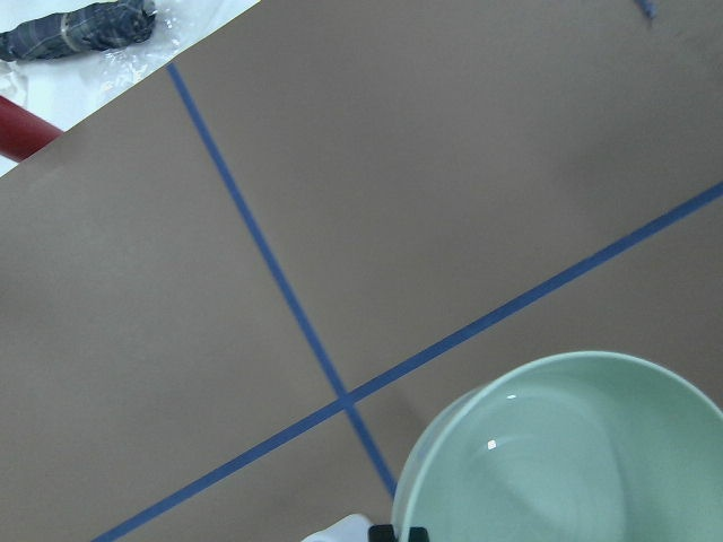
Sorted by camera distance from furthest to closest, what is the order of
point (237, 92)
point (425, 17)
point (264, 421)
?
point (237, 92)
point (425, 17)
point (264, 421)

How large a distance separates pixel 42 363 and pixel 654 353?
0.549 meters

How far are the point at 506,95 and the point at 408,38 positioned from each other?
110 mm

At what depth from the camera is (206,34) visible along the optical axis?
666mm

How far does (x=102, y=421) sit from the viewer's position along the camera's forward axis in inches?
19.25

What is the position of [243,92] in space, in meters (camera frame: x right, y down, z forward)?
(-0.118, -0.181, 0.523)

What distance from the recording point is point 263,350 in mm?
466

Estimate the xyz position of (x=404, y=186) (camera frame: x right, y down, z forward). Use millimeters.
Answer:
(38, -77, 464)

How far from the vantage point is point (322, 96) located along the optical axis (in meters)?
0.501

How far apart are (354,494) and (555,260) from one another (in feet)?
0.815

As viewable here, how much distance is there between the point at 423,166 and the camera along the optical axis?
46.4 cm

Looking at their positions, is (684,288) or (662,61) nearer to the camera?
(684,288)

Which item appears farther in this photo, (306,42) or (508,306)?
(306,42)

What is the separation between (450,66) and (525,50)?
0.218 feet

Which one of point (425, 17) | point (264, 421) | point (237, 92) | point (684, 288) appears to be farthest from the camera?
point (237, 92)

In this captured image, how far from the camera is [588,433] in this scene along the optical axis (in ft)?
0.730

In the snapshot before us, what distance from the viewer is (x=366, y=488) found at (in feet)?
1.385

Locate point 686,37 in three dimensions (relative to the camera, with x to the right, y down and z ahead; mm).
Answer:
(268, -195, 431)

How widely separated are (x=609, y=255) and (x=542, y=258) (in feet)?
0.164

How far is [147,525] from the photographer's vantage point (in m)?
0.460

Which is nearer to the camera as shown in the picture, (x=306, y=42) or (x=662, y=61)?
(x=662, y=61)

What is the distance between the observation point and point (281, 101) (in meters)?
0.511

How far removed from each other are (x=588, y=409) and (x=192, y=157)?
0.435 metres
